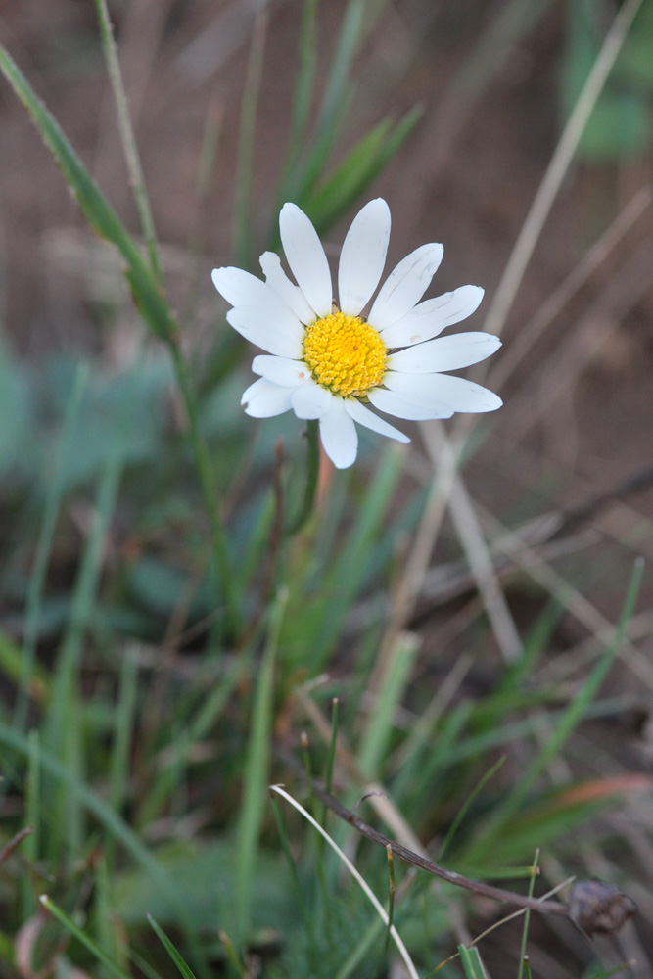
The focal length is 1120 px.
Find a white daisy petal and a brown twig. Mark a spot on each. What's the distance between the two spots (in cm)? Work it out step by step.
White daisy petal: pixel (363, 256), depth ≈ 16.1 cm
Brown twig: pixel (582, 896), depth ≈ 14.9 cm
Difference across the image ≈ 9.2 cm
Depth difference = 16.1 - 14.9 = 1.2 cm
Distance = √(difference across the image² + depth difference²) = √(9.2² + 1.2²) = 9.3 cm
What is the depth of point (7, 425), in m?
0.241
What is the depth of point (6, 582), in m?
0.253
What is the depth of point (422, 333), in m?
0.160
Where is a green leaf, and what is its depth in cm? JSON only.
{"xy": [357, 170], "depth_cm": 19.0}
